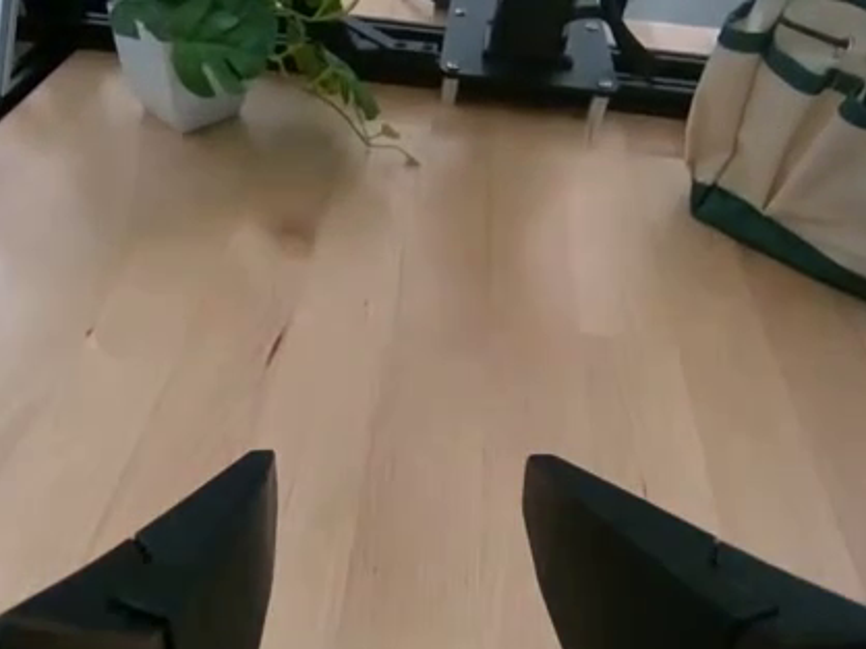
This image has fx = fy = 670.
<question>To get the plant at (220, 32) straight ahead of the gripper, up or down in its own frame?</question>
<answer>up</answer>
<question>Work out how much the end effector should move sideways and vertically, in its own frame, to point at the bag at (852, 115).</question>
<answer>right: 22.1 cm, up: 5.8 cm</answer>
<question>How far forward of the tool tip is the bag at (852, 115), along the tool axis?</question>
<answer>23.2 cm</answer>
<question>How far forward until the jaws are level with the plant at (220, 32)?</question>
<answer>28.8 cm</answer>
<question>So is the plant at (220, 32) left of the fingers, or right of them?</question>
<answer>left</answer>
